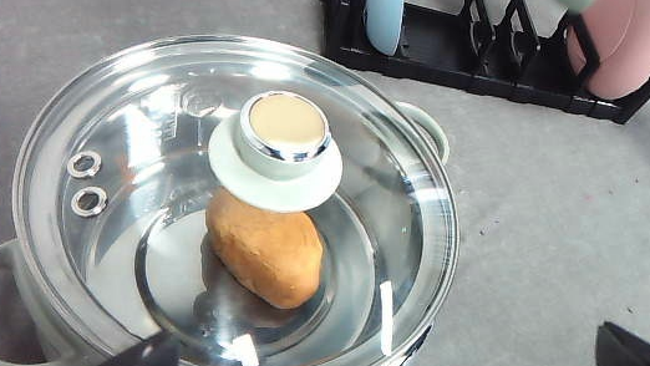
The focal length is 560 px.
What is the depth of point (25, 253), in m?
0.261
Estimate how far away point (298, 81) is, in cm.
40.2
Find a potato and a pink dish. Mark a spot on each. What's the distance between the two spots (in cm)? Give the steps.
Potato: at (270, 249), depth ≈ 35.3 cm
Pink dish: at (633, 18), depth ≈ 60.3 cm
Offset in the image plane ≈ 39.9 cm
Depth offset = 60.3 - 35.3 = 25.0 cm
Straight-line distance = √(offset in the image plane² + depth offset²) = √(39.9² + 25.0²) = 47.1 cm
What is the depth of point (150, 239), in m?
0.394
